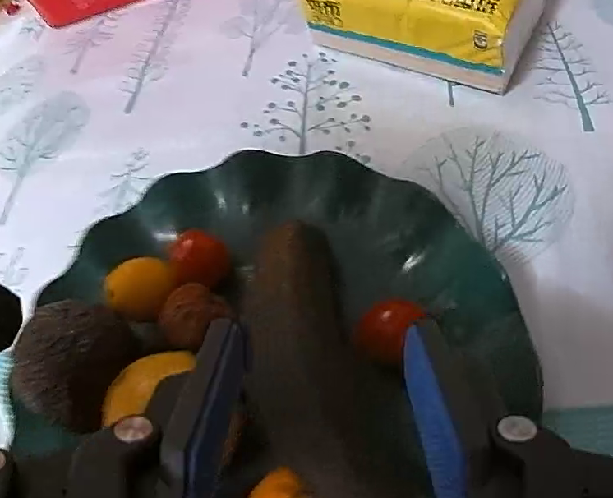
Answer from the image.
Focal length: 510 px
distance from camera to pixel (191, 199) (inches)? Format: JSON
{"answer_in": 9.8}
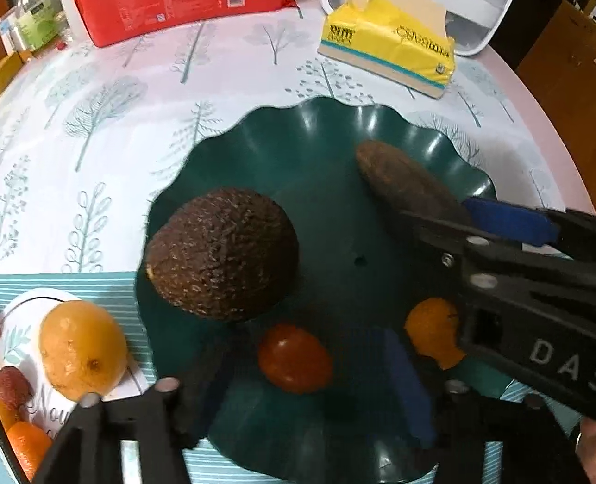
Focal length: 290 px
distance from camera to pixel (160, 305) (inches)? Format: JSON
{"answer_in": 4.9}
